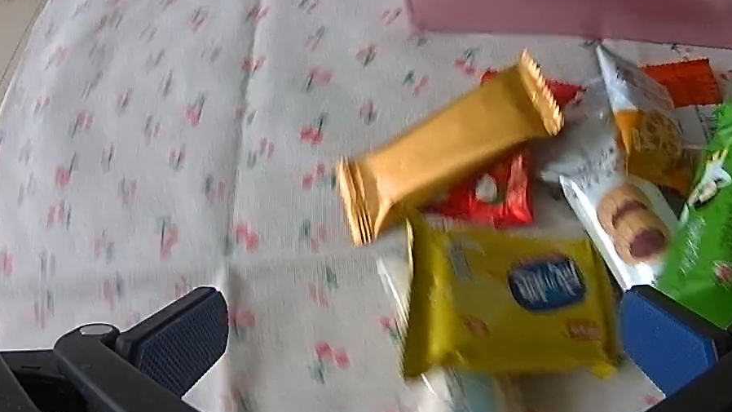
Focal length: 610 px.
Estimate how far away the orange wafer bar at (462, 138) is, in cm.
27.1
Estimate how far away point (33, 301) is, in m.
0.26
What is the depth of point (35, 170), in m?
0.31
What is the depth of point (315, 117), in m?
0.31
